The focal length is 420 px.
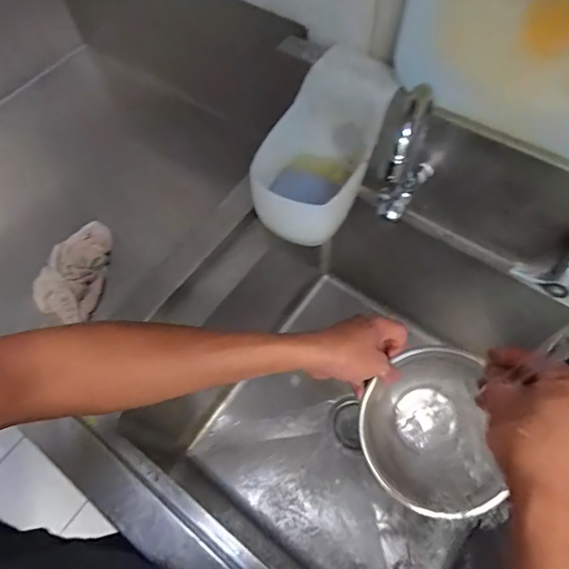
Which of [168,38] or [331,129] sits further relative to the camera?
[168,38]

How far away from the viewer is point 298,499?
746 mm

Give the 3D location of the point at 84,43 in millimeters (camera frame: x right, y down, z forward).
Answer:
(-435, -524, 920)

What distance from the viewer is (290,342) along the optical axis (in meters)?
0.39

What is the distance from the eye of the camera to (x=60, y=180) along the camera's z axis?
1043 millimetres

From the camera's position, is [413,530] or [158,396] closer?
[158,396]

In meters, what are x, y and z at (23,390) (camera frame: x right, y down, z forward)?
(-0.187, 0.076, 0.303)

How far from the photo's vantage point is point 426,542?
2.301ft

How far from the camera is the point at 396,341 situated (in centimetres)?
47.3

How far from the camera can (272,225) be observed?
577 millimetres

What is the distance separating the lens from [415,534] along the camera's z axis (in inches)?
27.97

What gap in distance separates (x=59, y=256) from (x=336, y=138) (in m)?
0.48

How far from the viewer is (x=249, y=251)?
2.063 feet

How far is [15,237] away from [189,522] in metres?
0.87

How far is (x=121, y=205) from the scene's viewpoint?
1.12 m

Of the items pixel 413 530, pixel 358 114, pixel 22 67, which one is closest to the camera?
pixel 358 114

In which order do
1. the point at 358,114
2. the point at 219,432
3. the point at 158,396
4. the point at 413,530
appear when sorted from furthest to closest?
the point at 219,432
the point at 413,530
the point at 358,114
the point at 158,396

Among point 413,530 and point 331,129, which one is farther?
point 413,530

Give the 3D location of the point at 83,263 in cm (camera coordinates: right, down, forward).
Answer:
(-31.9, -3.3, 67.2)

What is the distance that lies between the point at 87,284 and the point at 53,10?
60.0 cm

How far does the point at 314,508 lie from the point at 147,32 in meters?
0.98

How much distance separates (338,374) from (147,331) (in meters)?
0.18

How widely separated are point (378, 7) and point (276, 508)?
766 mm
